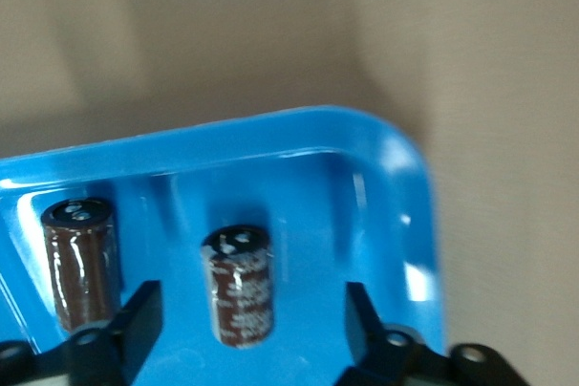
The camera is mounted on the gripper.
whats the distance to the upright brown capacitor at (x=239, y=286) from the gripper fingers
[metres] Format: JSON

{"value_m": 0.015}

